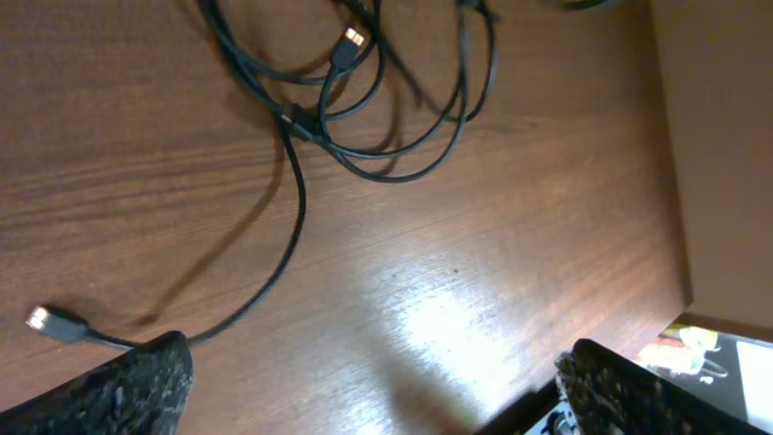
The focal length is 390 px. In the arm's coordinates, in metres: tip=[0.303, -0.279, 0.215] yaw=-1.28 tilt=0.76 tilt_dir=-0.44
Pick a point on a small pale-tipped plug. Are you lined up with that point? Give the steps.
Small pale-tipped plug: pixel (50, 320)
Where the gripper would land if lowered vertically: (220, 283)
Error right in the picture ≈ -0.096 m
Error up in the picture ≈ -0.018 m
Picture right, in the arm's axes = (cos(yaw), sin(yaw)) = (cos(-1.28), sin(-1.28)) = (0.287, -0.958)
Picture up, in the arm's axes = (-sin(yaw), cos(yaw)) = (0.958, 0.287)
Move = error right × picture right + error up × picture up = -0.096 × (0.287, -0.958) + (-0.018) × (0.958, 0.287) = (-0.045, 0.087) m
Goal = tip + move = (0.303, -0.279) + (-0.045, 0.087) = (0.258, -0.192) m
Length of the move = √((-0.045)² + 0.087²) = 0.098 m
Lined up (within 0.02 m)? 0.098 ≥ 0.02, so no
